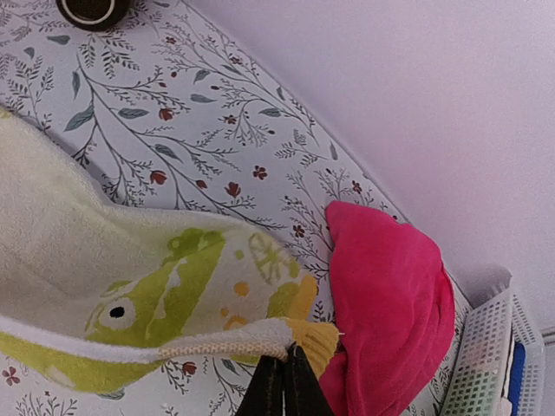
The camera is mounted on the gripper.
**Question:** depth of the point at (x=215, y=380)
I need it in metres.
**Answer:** ~0.206 m

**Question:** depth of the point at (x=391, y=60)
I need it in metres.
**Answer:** ~0.314 m

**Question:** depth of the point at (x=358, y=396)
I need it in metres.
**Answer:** ~0.237 m

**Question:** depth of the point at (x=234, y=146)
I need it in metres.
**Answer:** ~0.308 m

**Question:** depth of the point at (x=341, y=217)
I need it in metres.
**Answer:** ~0.310 m

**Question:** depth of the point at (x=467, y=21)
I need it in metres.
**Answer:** ~0.235 m

